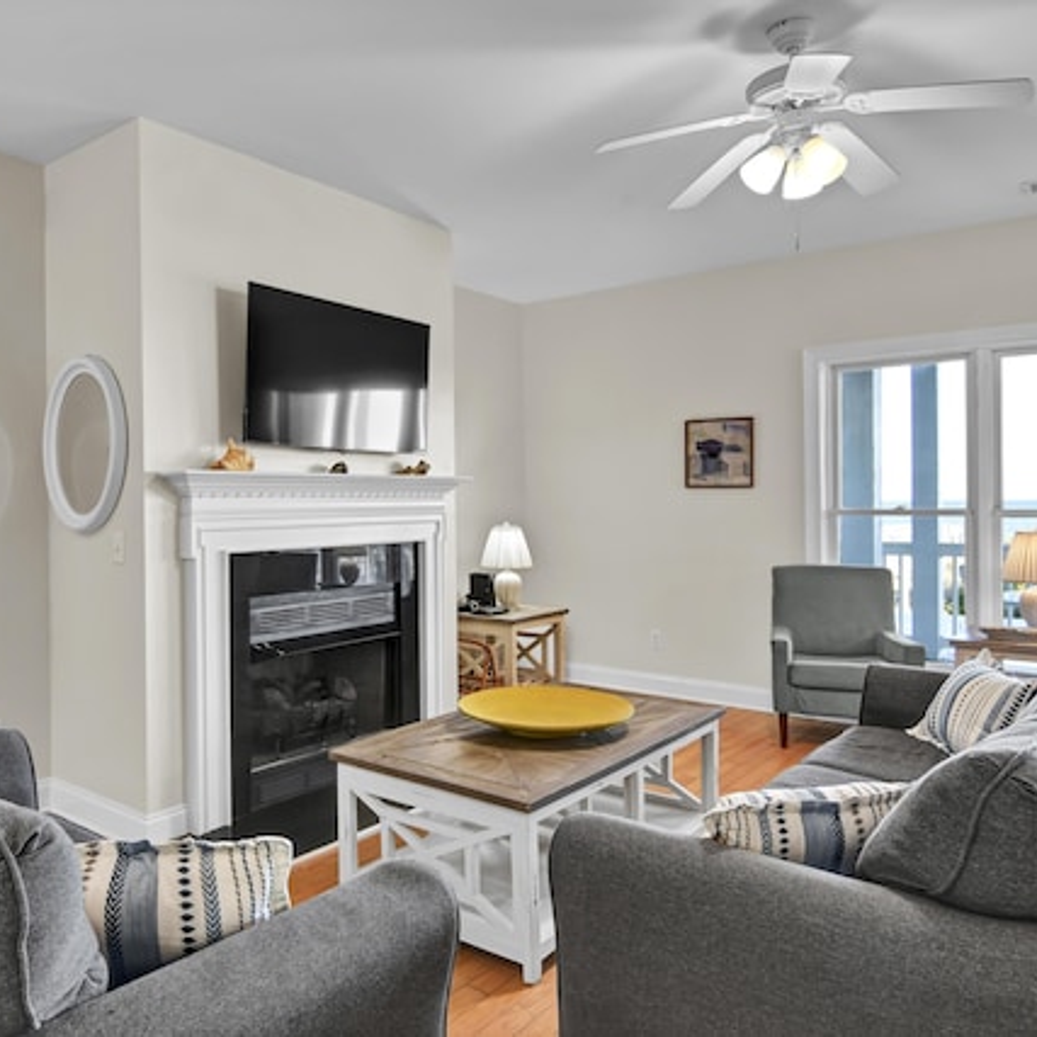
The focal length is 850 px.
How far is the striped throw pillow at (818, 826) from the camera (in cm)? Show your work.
Edges: (702, 820), (893, 809)
Real size ≈ 32.2 cm
Size in pixels = √((893 - 702)² + (820 - 809)²) = 191 px
Depth = focal length × real size / size in pixels = 850 × 32.2 / 191 = 143.3 cm
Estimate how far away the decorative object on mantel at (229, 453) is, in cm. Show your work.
Edges: (208, 463), (256, 463)
Real size ≈ 18.4 cm
Size in pixels = 256 - 208 = 48 px
Depth = focal length × real size / size in pixels = 850 × 18.4 / 48 = 325.8 cm
